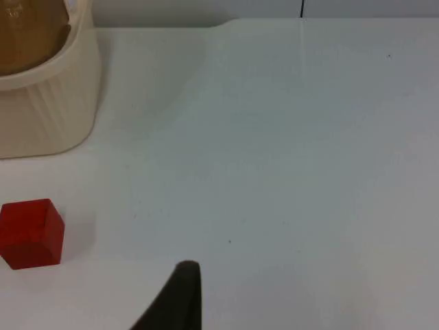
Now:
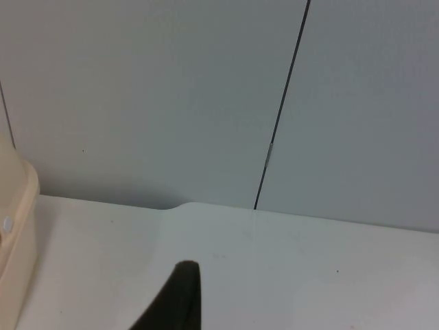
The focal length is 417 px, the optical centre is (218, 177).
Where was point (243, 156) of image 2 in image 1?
out of view
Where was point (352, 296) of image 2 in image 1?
[406, 73]
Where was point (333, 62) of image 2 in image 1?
out of view
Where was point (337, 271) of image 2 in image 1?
[389, 56]
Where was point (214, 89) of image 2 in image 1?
out of view
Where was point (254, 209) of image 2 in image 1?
[301, 17]
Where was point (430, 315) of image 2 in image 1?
out of view
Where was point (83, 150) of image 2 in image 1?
out of view
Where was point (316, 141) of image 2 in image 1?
out of view
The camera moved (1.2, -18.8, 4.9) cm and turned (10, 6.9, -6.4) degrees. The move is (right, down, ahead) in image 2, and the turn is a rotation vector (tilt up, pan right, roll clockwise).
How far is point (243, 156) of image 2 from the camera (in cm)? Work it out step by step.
In image 1: out of view, so can't triangulate
Depth by eye ≈ 64.9 cm
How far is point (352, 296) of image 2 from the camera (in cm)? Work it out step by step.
In image 1: (406, 73)
Lens distortion: small
With the camera's turn undone = (406, 73) rotated by (-10, -6.9, 6.4) degrees = (351, 168)
Shift in y = 168 − 296 = -128 px
Pixels from centre = 168 − 177 = -9 px
Depth = (focal length × move down − pixels from centre × move ahead) ÷ shift = (417 × (-18.8) − (-9) × 4.9) ÷ (-128) = (-7839.6 − (-44.1)) ÷ (-128) = -7795.5 ÷ (-128) = 60.9 cm
